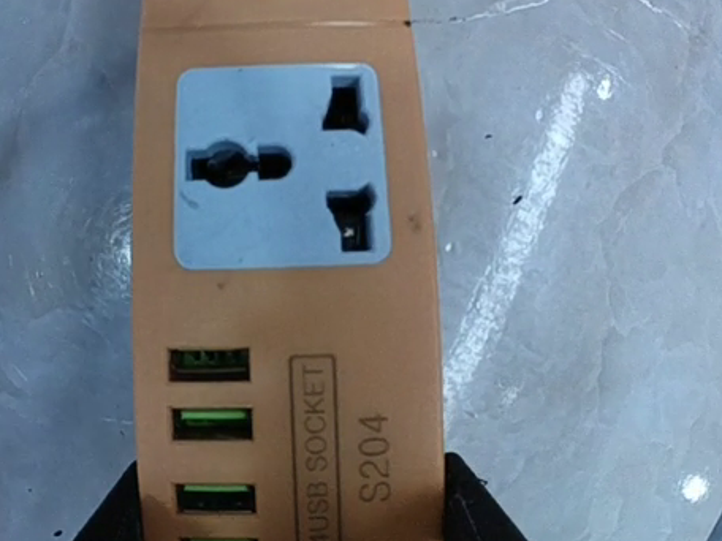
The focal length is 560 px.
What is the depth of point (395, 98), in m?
0.090
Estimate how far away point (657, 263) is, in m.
0.134
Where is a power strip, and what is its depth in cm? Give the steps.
Location: (287, 318)
Edges: (135, 211), (430, 204)
Apparent span = √((430 − 135)² + (211 − 204)²) = 295 px
Real span ≈ 4.7 cm
Depth = focal length × real span / apparent span = 560 × 4.7 / 295 = 8.9 cm
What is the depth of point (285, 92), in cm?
9.0
